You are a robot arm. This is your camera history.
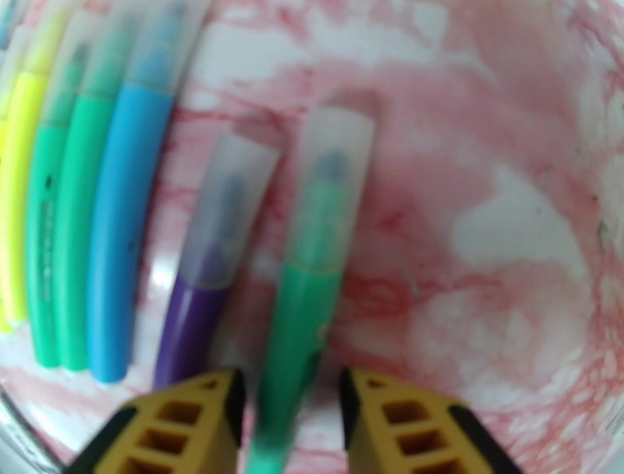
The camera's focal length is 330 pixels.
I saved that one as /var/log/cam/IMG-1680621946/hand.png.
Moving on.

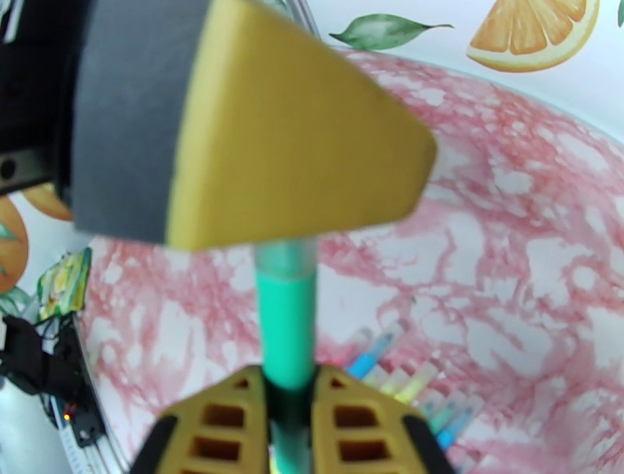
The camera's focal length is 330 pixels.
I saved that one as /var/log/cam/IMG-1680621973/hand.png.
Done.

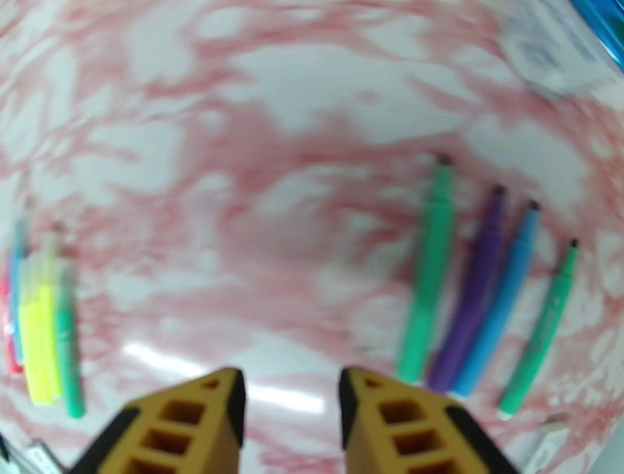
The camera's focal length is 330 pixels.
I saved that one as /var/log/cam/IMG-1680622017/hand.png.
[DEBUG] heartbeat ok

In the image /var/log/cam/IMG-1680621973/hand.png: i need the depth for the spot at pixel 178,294 About 36.8 centimetres from the camera.
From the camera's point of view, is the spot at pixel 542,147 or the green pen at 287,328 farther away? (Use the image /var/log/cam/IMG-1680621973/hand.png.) I think the spot at pixel 542,147.
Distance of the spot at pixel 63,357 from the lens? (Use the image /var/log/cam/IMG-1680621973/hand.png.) That's 36.2 centimetres.
